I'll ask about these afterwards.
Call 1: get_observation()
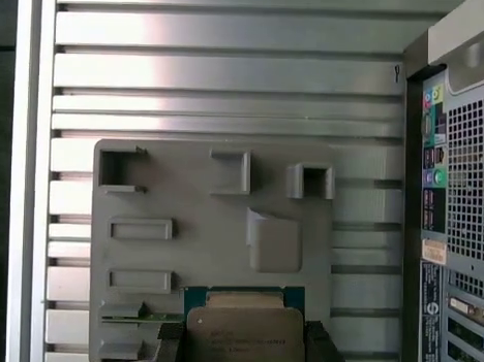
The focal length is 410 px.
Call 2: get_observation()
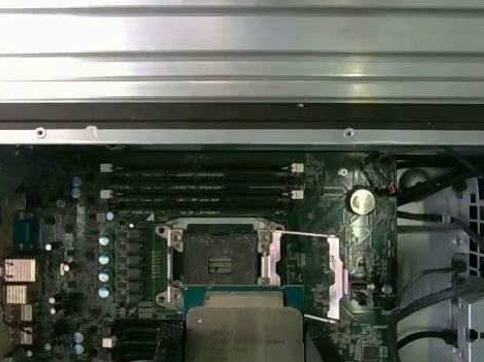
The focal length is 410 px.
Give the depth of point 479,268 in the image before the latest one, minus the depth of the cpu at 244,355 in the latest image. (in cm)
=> 13.9
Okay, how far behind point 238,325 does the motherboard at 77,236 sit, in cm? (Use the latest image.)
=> 17.5
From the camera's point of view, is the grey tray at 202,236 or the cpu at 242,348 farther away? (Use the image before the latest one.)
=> grey tray
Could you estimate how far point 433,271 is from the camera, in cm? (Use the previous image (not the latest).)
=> 37.0
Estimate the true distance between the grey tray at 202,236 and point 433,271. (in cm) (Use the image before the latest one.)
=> 20.7
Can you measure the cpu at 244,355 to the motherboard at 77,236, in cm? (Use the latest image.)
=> 22.1
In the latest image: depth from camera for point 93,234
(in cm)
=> 32.4
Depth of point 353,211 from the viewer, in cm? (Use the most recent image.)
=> 33.2
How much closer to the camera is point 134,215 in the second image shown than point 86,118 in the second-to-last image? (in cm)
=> 4.9
